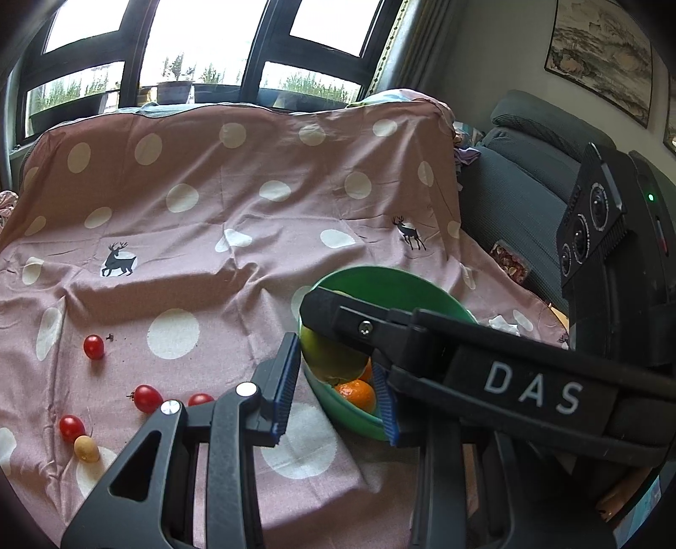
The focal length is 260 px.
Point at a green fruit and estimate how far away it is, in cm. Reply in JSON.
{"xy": [334, 362], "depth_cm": 10.5}
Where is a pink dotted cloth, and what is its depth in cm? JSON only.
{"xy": [231, 208], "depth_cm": 44.1}
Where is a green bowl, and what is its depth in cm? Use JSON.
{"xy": [393, 288], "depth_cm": 31.6}
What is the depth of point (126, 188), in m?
0.374
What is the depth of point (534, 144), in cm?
65.4
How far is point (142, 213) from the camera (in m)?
0.360
